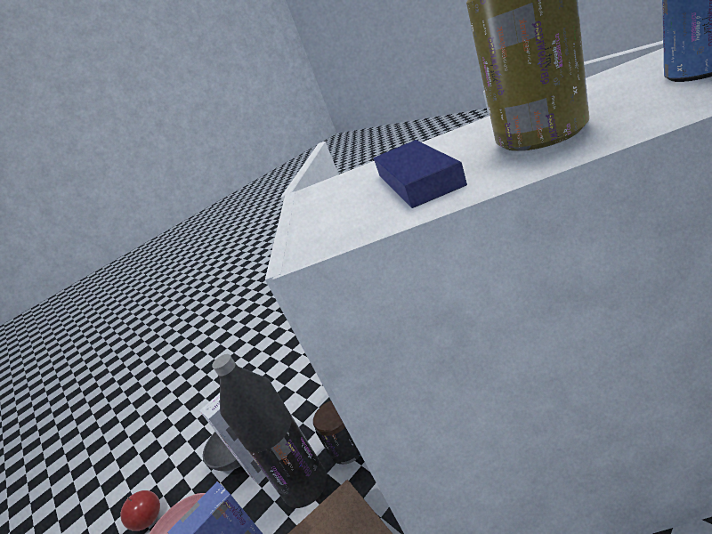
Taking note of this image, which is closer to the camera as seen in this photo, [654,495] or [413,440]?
[413,440]

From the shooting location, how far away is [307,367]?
1.064m

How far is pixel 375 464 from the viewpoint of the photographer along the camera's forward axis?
0.433m

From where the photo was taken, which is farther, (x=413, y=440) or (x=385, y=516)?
(x=385, y=516)

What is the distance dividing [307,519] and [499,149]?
60.6cm

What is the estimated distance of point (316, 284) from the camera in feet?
1.094

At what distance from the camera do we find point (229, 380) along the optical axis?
2.076 feet

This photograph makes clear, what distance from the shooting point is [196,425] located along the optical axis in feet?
3.364

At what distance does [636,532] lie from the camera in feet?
1.730

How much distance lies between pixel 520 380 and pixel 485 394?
0.114 ft

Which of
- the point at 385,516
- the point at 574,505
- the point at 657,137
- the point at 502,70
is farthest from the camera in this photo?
the point at 385,516

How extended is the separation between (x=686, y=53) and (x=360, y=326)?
357 mm

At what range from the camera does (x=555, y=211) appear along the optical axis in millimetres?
321

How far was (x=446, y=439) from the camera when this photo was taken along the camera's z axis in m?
0.425

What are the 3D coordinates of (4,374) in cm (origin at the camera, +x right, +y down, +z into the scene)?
(-144.0, 44.0, 173.9)

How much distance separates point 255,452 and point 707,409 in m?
0.588

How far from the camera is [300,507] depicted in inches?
29.01

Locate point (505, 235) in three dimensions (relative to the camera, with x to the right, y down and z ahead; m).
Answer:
(0.115, -0.024, 0.327)

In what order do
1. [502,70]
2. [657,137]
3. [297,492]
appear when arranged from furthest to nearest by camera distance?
[297,492], [502,70], [657,137]

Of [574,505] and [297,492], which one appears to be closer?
[574,505]

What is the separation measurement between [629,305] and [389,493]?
304 millimetres

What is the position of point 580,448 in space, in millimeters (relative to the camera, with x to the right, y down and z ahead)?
(237, 191, 447)

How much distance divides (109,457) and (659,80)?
1273mm
